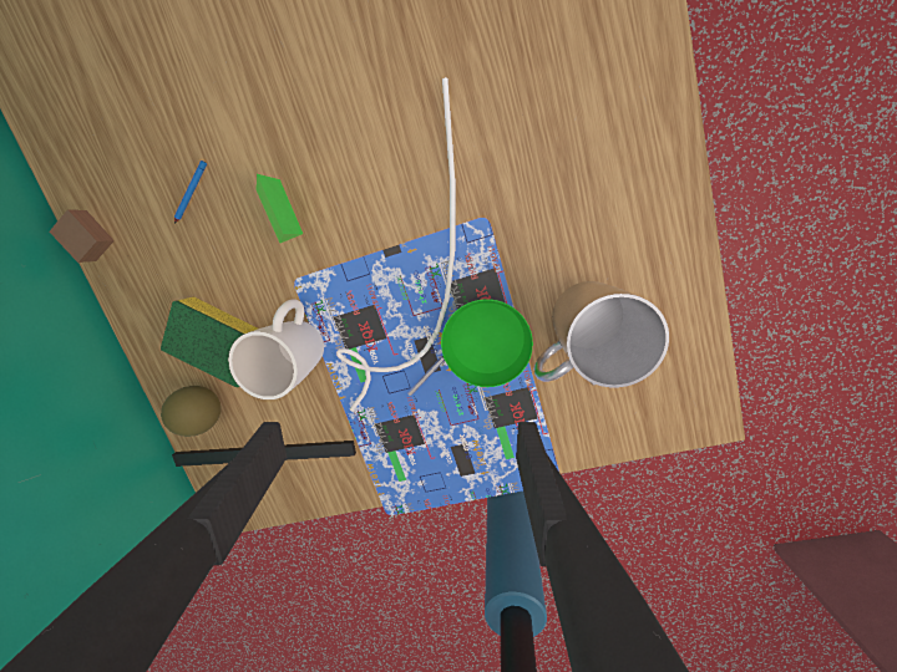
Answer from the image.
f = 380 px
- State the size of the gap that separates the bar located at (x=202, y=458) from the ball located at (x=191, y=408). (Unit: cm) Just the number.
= 4.8
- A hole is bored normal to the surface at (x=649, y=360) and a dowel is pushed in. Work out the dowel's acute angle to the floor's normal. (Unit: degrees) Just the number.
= 89
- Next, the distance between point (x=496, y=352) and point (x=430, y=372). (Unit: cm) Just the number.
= 8.8
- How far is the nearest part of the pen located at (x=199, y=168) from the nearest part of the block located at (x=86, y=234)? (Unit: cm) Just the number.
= 9.5
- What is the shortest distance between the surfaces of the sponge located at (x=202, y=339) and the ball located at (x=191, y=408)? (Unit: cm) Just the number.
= 3.0
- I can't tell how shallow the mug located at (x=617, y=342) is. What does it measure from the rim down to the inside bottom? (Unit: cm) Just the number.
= 10.9
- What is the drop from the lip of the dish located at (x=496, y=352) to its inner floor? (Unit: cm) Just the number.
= 2.6
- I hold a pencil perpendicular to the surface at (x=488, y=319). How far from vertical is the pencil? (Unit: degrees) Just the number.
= 0
